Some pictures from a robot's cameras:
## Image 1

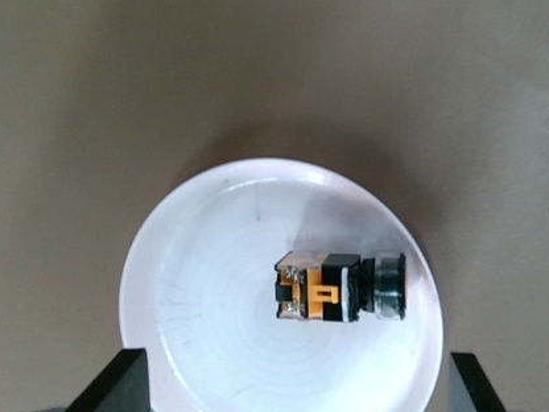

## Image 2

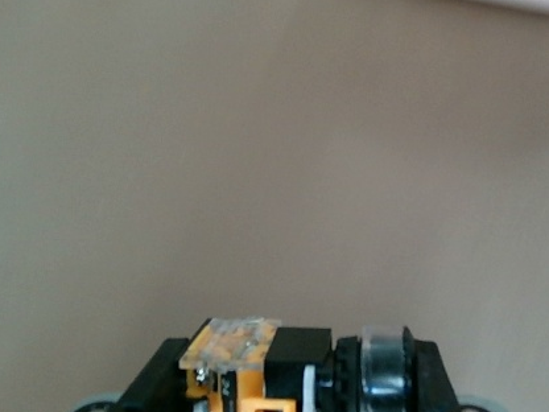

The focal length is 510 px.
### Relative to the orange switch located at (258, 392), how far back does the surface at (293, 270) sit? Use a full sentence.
The surface at (293, 270) sits deeper in the scene than the orange switch located at (258, 392), by 0.24 m.

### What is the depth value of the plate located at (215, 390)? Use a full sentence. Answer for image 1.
The plate located at (215, 390) lies at roughly 0.33 m from the camera.

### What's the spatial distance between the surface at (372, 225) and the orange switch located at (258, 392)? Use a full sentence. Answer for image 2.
The surface at (372, 225) and the orange switch located at (258, 392) sit about 0.26 m from each other.

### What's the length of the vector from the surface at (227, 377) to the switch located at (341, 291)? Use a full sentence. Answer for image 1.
The Euclidean distance from the surface at (227, 377) to the switch located at (341, 291) measures 0.11 m.

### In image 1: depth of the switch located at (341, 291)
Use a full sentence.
Measured from the camera, the switch located at (341, 291) is 0.26 m away.

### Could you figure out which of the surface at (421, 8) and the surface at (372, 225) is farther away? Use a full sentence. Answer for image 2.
Measured from the camera, the farther of the surface at (421, 8) and the surface at (372, 225) is the surface at (421, 8).

